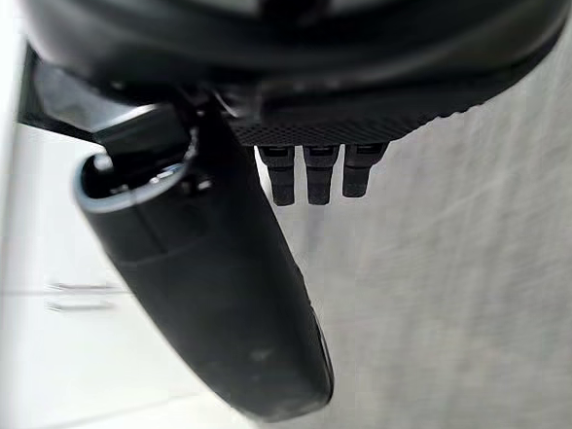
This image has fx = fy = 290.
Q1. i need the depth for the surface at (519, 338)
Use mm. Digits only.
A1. 518

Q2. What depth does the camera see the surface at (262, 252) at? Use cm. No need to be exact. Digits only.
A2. 6

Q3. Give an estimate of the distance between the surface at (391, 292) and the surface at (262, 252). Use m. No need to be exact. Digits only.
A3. 0.75

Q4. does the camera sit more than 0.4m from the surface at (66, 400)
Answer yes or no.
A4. Yes.

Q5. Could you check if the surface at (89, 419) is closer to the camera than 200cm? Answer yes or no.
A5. Yes.

